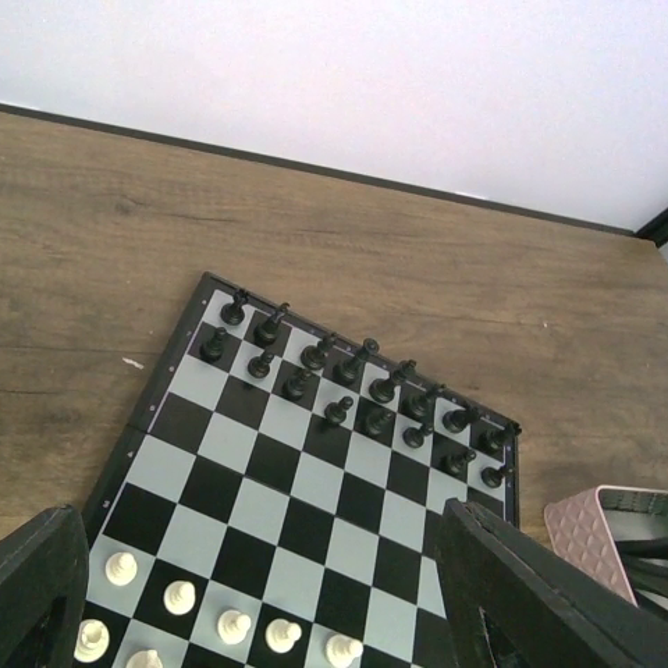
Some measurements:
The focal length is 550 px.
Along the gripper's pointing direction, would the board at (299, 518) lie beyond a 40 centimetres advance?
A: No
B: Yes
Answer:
A
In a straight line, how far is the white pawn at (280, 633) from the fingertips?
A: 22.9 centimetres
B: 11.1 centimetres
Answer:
A
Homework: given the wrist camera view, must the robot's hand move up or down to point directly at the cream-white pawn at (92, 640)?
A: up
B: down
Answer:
B
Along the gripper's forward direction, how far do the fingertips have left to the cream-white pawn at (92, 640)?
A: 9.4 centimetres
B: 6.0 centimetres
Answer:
A
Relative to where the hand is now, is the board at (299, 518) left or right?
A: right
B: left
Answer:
A
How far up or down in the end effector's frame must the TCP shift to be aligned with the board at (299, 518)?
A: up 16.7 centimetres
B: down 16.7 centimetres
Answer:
B
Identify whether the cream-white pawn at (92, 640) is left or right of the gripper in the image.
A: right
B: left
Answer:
B
